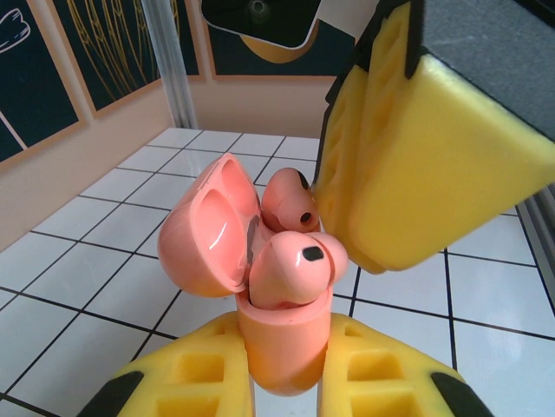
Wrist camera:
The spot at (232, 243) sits 0.079 m from the camera.
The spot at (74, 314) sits 0.396 m from the camera.
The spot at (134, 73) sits 0.702 m from the camera.
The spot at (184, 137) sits 0.774 m from the camera.
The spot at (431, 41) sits 0.061 m from the camera.
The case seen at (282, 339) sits 0.071 m from the camera.
